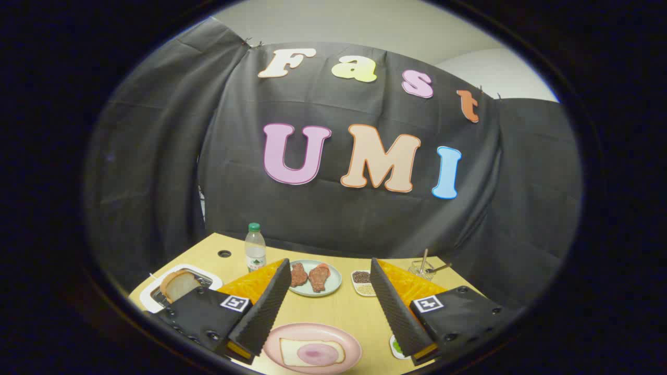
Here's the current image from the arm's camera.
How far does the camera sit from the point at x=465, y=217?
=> 81.4cm.
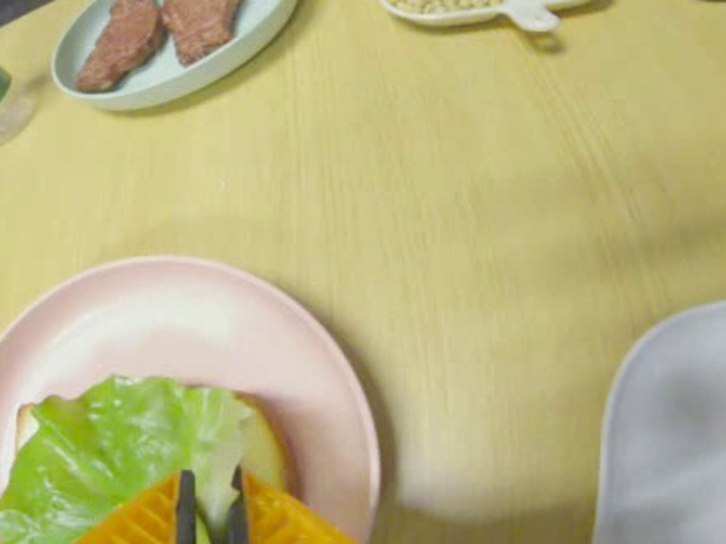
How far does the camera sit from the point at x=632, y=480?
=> 16.8cm.
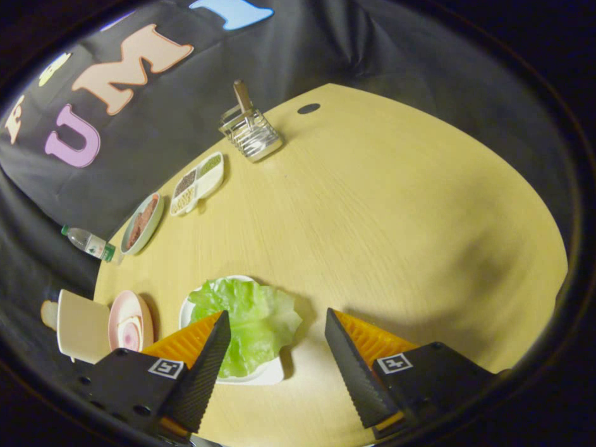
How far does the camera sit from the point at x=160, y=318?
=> 25.4cm.
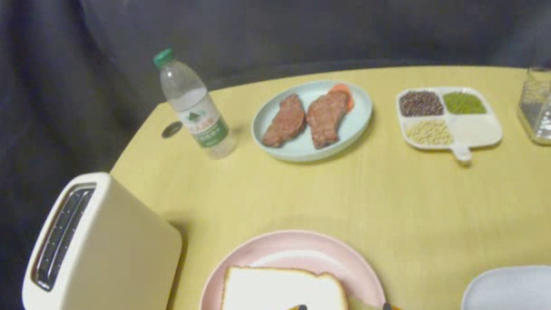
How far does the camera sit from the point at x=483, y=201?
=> 30.7cm.
